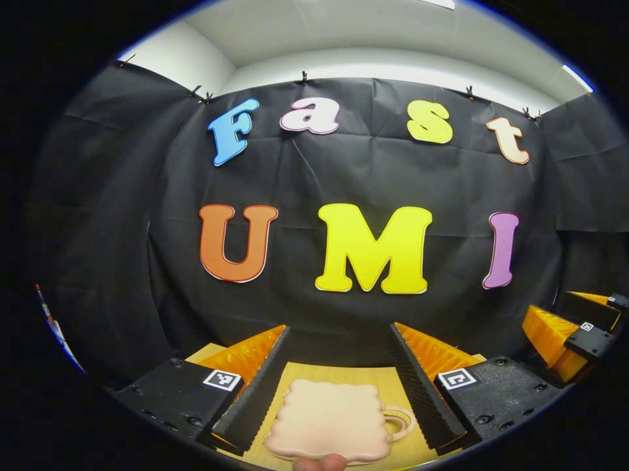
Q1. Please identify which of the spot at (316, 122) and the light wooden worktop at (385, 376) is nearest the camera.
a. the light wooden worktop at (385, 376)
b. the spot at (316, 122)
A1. a.

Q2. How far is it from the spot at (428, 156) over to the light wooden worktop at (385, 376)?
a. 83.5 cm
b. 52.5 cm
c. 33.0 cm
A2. a.

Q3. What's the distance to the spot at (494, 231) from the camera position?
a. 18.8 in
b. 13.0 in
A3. a.

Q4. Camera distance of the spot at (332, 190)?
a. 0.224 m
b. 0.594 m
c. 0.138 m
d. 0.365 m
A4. b.

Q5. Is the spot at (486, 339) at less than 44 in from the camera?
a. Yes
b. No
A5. a.

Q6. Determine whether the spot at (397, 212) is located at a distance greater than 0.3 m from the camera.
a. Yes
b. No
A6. a.

